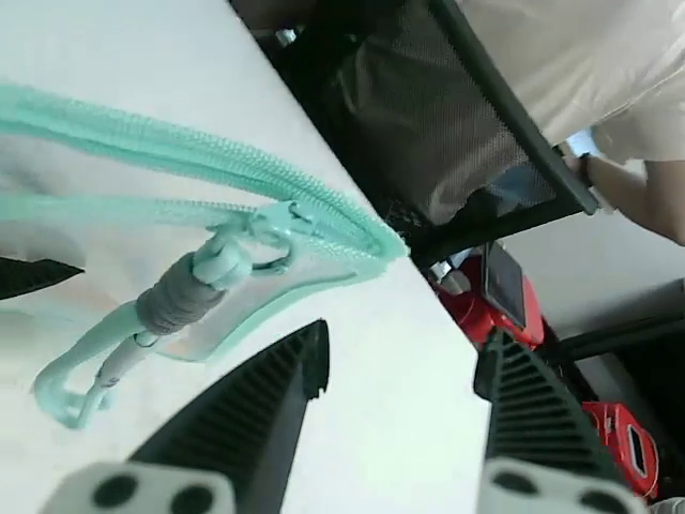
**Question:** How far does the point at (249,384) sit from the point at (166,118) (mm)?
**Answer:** Just about 388 mm.

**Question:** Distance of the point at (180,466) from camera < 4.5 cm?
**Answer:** No

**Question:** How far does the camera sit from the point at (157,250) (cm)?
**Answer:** About 39 cm from the camera.

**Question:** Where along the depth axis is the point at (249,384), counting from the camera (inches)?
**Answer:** Looks like 4 in.

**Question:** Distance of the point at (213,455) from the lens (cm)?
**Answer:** Depth: 9 cm.

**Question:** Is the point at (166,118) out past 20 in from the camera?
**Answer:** No

